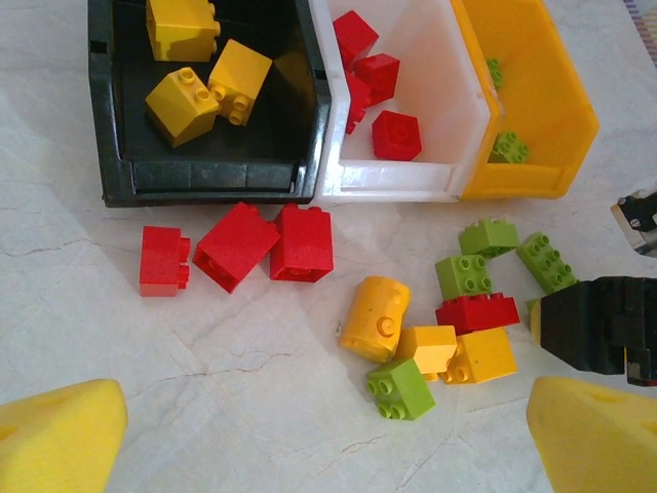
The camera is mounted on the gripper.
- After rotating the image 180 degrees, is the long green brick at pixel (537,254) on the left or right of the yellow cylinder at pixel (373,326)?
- Left.
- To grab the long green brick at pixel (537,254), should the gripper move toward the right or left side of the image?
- Right.
